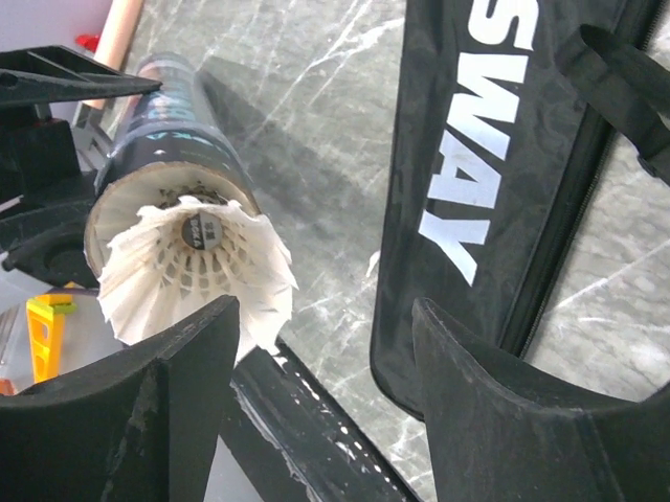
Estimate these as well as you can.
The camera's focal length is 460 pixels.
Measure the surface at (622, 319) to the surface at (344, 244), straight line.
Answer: Looks like 0.202 metres.
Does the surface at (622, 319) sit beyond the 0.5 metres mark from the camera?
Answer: no
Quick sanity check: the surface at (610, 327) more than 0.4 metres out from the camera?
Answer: no
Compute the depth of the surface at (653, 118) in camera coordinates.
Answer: Roughly 0.232 metres.
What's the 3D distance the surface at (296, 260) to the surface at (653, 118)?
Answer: Around 0.278 metres, point to point.
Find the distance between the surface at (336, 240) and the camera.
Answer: Estimated at 0.382 metres.
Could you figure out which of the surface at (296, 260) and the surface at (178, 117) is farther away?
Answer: The surface at (296, 260) is deeper.
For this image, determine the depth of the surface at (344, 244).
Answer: Approximately 0.376 metres.
